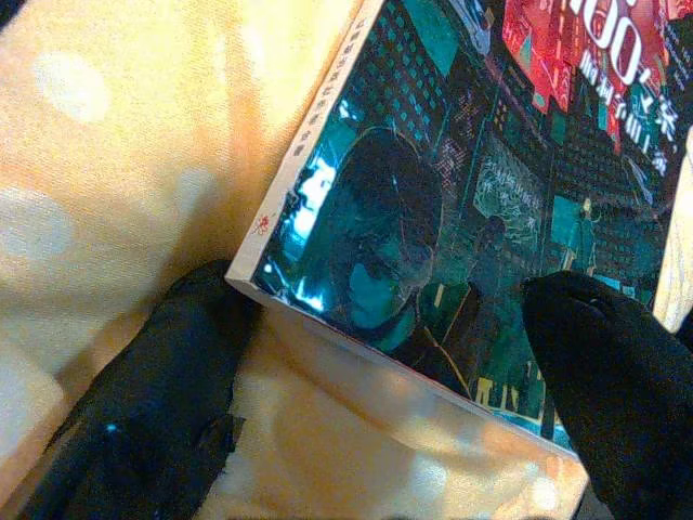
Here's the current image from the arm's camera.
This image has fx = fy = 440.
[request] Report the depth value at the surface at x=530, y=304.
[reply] 0.095 m
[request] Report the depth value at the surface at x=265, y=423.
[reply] 0.094 m
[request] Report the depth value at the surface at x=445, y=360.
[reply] 0.098 m
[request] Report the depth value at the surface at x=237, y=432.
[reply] 0.089 m
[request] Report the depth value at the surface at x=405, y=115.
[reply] 0.092 m
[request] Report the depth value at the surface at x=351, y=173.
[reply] 0.082 m
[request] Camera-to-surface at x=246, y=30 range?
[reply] 0.088 m
